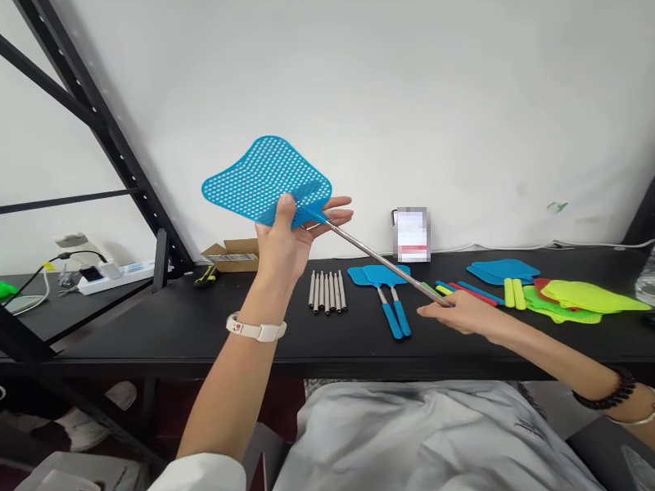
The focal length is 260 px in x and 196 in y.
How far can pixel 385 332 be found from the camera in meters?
0.384

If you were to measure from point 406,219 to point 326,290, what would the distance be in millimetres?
278

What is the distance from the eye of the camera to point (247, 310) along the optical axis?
24.7cm

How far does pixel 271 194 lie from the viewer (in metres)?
0.259

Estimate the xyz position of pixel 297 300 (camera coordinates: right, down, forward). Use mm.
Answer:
(-57, 141, 507)

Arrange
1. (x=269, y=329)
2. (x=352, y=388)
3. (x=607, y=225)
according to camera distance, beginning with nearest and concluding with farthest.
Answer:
(x=269, y=329), (x=352, y=388), (x=607, y=225)

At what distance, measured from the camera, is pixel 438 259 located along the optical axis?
627 millimetres

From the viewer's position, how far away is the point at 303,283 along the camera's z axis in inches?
22.81

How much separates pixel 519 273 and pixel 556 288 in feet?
0.245

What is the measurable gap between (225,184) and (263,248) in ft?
0.284

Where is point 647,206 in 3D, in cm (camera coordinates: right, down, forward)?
(69.9, -11.2, 53.5)

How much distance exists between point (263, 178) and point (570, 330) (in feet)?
1.549

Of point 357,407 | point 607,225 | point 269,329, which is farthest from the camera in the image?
point 607,225

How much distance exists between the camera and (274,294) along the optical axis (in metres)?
0.248

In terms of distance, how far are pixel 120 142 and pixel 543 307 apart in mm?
918

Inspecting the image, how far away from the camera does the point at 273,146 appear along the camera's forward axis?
0.840 ft

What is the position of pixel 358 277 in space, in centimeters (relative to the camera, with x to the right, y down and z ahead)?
(6.7, 9.2, 56.1)

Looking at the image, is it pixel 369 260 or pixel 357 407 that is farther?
pixel 369 260

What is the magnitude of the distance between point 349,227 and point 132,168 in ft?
1.751

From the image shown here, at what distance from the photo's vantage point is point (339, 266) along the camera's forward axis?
636 mm

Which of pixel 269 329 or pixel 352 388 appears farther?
pixel 352 388

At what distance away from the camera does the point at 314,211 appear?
0.864ft
